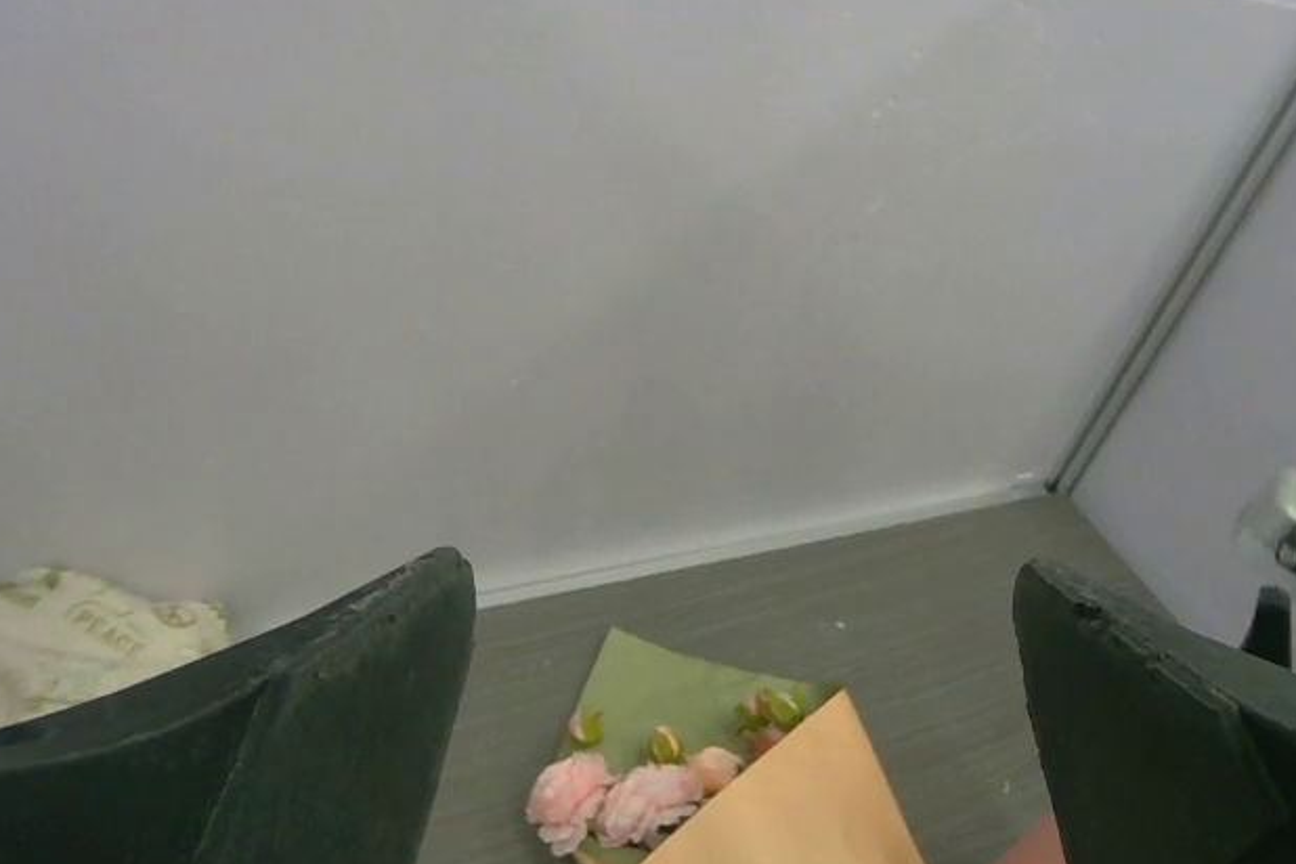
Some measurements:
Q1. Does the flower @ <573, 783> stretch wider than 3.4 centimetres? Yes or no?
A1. Yes.

